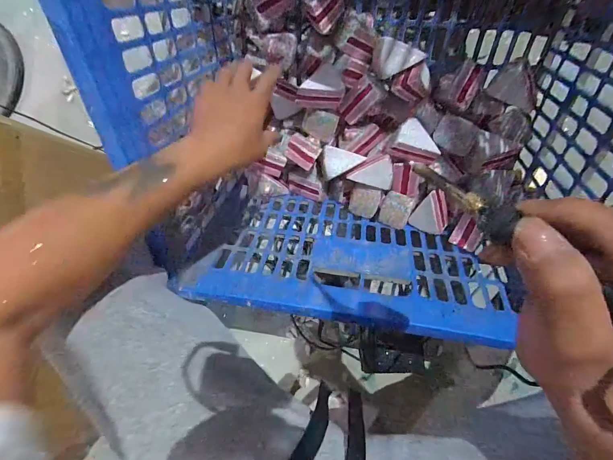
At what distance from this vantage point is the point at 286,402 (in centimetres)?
40.9

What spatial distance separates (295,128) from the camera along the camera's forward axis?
67.4 cm

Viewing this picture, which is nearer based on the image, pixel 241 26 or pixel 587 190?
pixel 587 190

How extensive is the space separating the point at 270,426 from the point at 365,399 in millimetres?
483

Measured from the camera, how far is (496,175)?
1.938 feet

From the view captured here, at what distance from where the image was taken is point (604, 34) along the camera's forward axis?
0.44 meters

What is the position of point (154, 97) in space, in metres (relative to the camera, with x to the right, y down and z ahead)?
(-0.195, -0.170, 0.410)

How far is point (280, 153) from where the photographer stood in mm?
670

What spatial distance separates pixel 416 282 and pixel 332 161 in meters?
0.28

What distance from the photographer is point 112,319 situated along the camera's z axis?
0.32 m

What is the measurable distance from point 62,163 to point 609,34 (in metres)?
0.84

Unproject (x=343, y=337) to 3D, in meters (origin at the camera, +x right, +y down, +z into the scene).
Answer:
(0.090, 0.260, 0.773)

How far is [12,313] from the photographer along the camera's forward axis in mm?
231

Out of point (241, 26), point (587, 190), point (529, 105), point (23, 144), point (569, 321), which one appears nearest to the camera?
point (569, 321)

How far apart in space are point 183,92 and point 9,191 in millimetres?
290

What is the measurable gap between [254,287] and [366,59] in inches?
18.13

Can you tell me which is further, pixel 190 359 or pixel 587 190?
pixel 587 190

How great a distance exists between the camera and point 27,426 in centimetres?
18.3

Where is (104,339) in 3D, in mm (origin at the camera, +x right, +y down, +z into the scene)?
(-201, 109, 318)

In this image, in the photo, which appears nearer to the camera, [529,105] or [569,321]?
[569,321]

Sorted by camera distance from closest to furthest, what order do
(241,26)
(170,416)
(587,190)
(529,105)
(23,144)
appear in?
(170,416), (587,190), (23,144), (529,105), (241,26)

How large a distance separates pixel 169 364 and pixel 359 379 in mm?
551

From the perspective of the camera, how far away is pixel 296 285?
52.7 centimetres
